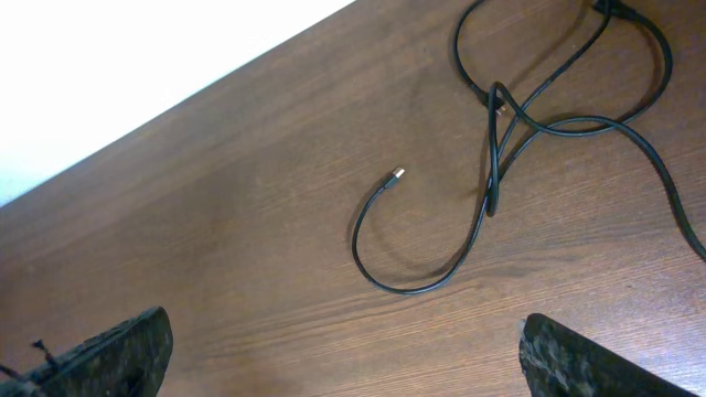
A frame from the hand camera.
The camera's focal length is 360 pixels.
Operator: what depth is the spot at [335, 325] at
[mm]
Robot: 438 mm, roughly.
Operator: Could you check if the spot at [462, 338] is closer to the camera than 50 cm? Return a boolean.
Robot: True
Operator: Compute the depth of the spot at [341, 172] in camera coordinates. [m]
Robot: It's about 0.475 m away.
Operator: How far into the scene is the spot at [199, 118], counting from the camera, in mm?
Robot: Maybe 591 mm.
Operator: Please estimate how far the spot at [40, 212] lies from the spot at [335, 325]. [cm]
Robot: Just about 66.6 cm.
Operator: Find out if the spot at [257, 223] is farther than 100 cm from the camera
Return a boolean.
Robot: False
